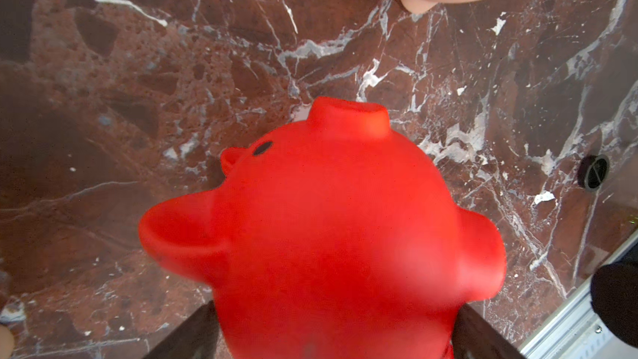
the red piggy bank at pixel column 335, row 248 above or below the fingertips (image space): above
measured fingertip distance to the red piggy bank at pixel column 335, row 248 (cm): 4.2
